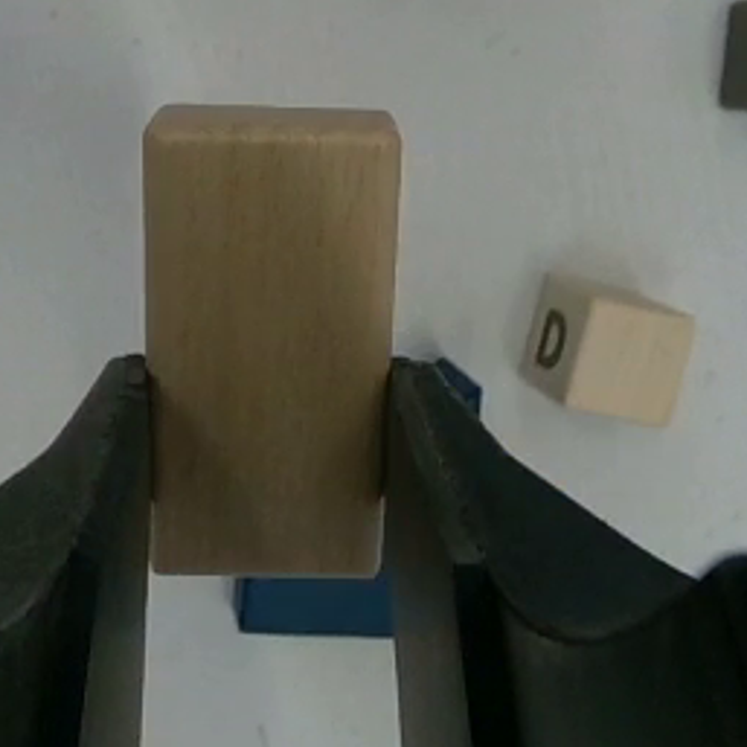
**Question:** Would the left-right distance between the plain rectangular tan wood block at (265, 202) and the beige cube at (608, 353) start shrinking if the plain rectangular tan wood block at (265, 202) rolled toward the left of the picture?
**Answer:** No.

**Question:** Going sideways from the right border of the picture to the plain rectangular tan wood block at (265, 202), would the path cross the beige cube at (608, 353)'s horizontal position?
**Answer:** Yes.

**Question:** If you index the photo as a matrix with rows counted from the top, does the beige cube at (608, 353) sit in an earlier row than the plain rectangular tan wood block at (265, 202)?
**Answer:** No.

